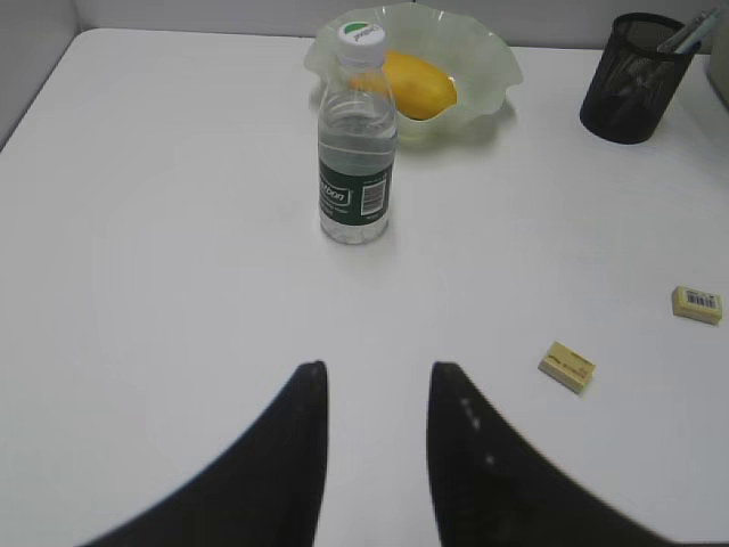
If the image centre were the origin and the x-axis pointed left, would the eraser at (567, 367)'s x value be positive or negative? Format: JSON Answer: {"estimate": "negative"}
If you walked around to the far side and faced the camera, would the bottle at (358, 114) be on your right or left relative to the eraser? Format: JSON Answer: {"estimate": "right"}
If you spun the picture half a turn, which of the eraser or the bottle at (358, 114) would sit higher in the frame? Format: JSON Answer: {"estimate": "the eraser"}
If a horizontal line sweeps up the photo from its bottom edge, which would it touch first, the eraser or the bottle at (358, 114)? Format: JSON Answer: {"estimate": "the eraser"}
